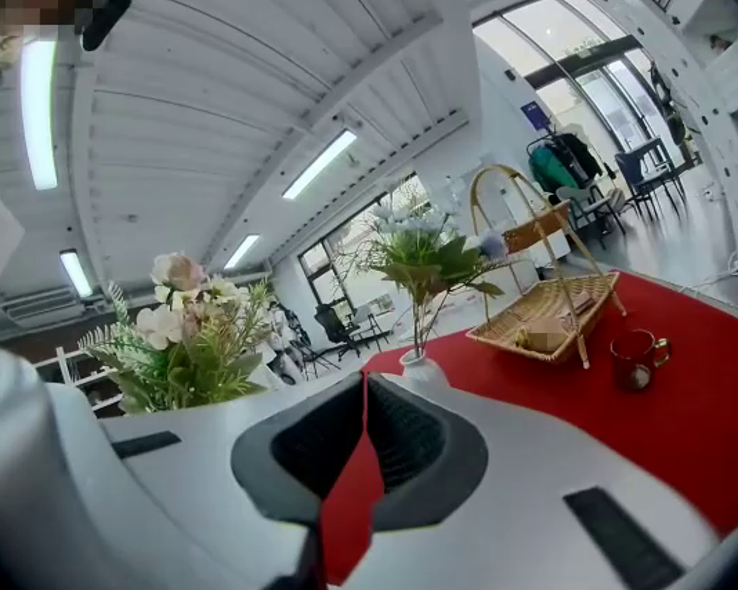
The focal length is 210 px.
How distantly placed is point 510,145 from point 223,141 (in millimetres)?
3730

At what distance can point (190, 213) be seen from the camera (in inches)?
82.88

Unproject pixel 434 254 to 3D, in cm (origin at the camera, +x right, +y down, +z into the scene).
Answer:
(7.2, -4.3, 21.7)

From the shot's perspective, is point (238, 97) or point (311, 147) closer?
point (238, 97)

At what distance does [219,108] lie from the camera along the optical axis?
1.108 m

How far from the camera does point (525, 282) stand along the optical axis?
232.7 centimetres

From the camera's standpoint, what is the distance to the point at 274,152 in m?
1.953

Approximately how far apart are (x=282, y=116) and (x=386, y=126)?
145.4 centimetres

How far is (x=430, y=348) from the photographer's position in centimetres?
58.4

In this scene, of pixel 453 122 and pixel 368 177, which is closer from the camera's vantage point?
pixel 453 122

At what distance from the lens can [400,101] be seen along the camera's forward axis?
6.206 feet

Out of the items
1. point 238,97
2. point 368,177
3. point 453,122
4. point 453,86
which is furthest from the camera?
point 368,177

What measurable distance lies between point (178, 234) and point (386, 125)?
10.976 feet

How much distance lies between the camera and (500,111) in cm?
215.2

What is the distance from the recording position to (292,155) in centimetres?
193.8

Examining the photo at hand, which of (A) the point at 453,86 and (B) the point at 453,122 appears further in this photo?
(B) the point at 453,122

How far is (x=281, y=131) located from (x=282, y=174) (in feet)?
2.171

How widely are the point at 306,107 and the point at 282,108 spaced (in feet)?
0.796

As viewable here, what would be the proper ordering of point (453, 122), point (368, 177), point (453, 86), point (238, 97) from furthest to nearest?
1. point (368, 177)
2. point (453, 122)
3. point (453, 86)
4. point (238, 97)

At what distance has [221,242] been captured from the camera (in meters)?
2.925

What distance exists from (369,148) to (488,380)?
3.262 m

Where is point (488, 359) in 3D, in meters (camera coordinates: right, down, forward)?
(0.233, 0.132, 0.373)

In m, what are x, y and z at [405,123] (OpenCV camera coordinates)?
(0.526, -2.410, 2.351)
